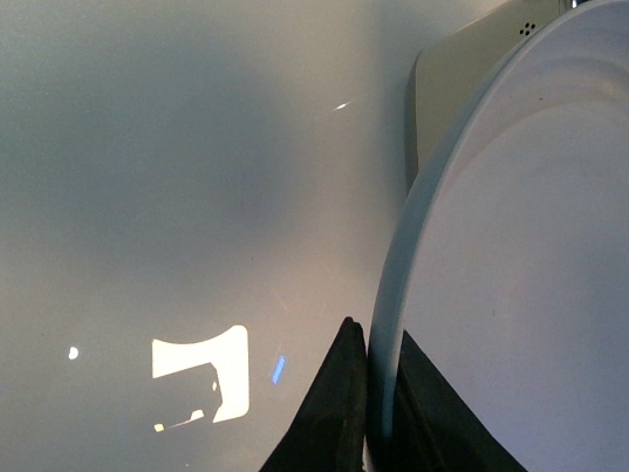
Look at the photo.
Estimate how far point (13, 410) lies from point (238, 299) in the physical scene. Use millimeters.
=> They're about 159 mm apart.
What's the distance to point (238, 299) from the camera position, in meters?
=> Estimated at 0.368 m.
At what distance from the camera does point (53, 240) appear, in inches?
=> Maybe 12.2 in.
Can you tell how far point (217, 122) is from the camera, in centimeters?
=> The depth is 37.1 cm.
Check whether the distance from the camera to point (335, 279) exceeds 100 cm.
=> No.
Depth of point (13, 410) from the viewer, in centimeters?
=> Estimated at 29.4 cm.
